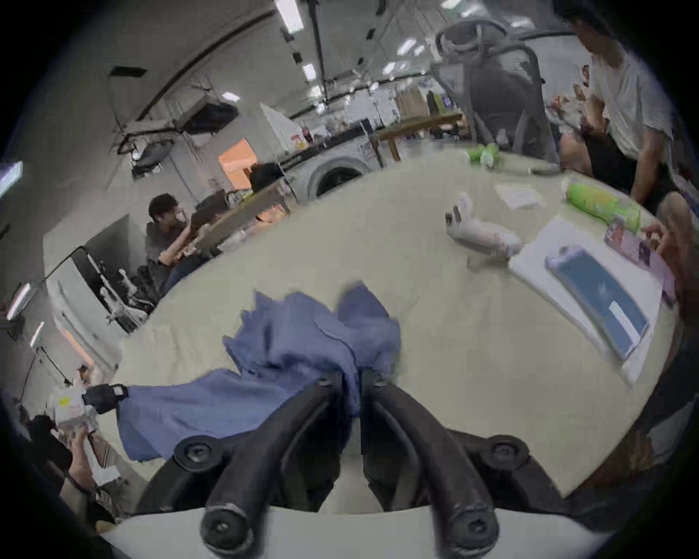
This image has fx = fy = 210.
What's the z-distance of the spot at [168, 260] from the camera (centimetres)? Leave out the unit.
109.7
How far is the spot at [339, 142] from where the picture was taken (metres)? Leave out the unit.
1.107
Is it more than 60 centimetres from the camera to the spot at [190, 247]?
Yes
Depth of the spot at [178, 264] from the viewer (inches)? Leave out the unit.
48.7
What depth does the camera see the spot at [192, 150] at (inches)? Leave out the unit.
162.3
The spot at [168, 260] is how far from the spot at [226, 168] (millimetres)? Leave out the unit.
5621
